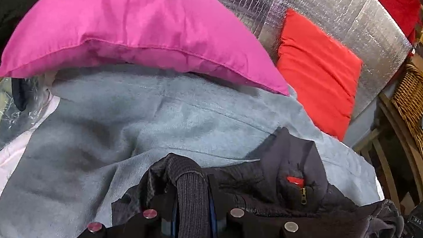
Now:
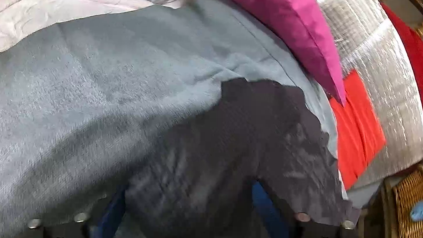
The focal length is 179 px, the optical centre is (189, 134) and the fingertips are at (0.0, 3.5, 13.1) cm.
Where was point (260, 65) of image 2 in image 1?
[156, 122]
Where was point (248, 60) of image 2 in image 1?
[140, 126]
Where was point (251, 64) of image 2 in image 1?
[145, 129]
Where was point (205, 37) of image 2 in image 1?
[90, 129]
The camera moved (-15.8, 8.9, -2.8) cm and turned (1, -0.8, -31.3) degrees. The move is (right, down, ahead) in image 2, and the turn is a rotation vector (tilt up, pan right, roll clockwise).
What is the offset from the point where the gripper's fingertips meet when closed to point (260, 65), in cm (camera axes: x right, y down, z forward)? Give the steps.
Match in image 1: (156, 122)
Lens distortion: too large to triangulate
Depth: about 29.5 cm
Right of the camera: about 13.2 cm
Down from the camera: about -12.7 cm
Offset = (right, down, depth) - fingertips = (13.2, -12.7, 29.5) - (0.0, 3.5, 13.1) = (13.2, -16.2, 16.4) cm
Is that point where the fingertips would close? no
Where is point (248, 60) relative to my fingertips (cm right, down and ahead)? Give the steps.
Match in image 1: (140, 126)
Lens distortion: too large to triangulate
Depth: about 29.4 cm
Right of the camera: about 10.9 cm
Down from the camera: about -13.5 cm
Offset = (right, down, depth) - fingertips = (10.9, -13.5, 29.4) - (0.0, 3.5, 13.1) = (10.9, -17.0, 16.3) cm
Is that point where the fingertips would close? no
